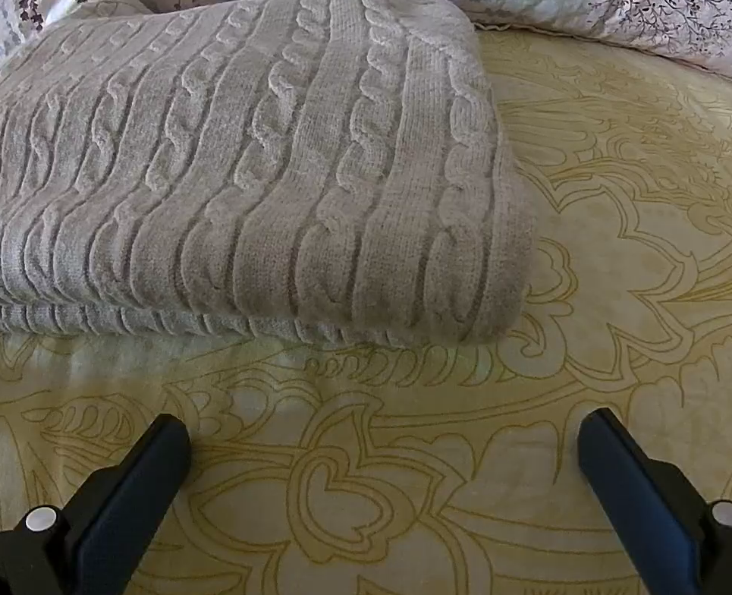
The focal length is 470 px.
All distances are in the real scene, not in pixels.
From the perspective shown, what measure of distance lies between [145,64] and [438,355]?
0.14 m

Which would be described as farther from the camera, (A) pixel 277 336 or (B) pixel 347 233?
(A) pixel 277 336

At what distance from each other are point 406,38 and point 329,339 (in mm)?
110

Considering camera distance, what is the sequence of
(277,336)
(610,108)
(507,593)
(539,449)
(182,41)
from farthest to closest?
(610,108) > (182,41) > (277,336) > (539,449) > (507,593)

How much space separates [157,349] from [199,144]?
0.06 metres

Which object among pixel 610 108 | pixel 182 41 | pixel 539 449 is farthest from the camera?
pixel 610 108

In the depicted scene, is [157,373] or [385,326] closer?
[385,326]

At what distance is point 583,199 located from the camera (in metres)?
0.16

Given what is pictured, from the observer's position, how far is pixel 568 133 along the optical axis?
19.0 cm

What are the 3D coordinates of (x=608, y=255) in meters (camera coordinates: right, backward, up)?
(0.084, -0.146, 0.014)

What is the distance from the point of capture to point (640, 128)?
0.640 ft

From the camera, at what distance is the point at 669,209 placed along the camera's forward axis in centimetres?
16.0

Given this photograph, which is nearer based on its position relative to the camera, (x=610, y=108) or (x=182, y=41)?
(x=182, y=41)

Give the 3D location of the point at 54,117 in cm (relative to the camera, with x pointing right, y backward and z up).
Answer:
(-10.8, -12.6, 6.1)

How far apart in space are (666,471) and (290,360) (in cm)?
9.8

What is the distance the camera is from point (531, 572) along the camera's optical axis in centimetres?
9.0

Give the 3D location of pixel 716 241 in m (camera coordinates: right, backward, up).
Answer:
(0.142, -0.149, 0.022)

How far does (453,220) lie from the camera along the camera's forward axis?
9.8 centimetres

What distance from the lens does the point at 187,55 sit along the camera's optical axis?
5.51 inches

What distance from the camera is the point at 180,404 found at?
120 mm

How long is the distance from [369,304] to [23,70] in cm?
19.6

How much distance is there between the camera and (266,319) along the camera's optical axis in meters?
0.11
